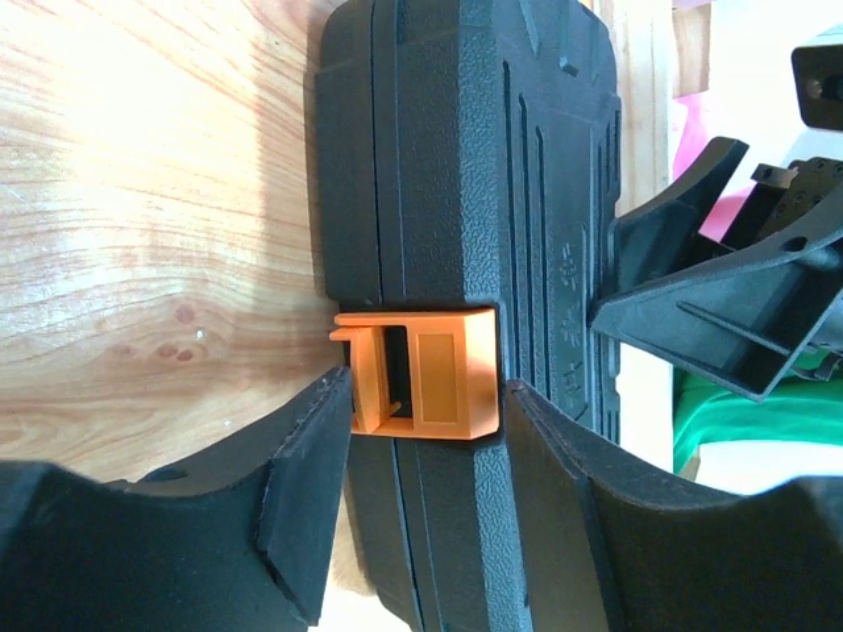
tcp to the orange latch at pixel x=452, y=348 along the approach axis, how far
Measure in millimetres. Roughly is fine. Just the number.
7

how far left-right is the orange latch relative to the hand
Measure in millimetres. Roughly is fine. Just the number. Count left as positive.
-7

